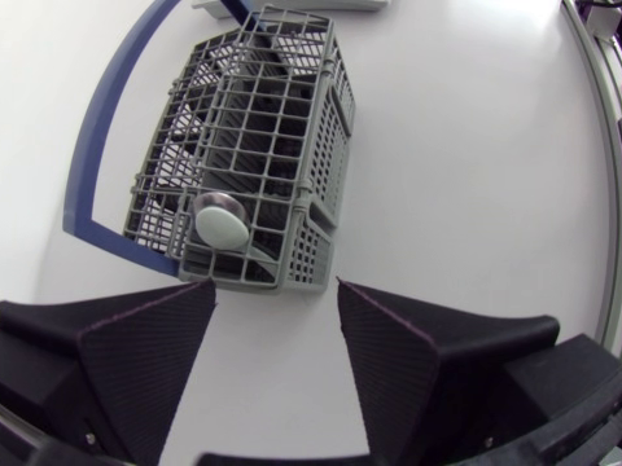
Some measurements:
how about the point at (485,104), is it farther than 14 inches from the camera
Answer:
no
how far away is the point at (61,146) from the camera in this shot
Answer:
43 centimeters
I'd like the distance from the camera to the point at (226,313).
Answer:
29 centimeters
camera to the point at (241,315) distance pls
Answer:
29 centimeters
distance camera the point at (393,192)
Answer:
27 centimeters
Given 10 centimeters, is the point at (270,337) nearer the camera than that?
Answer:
no
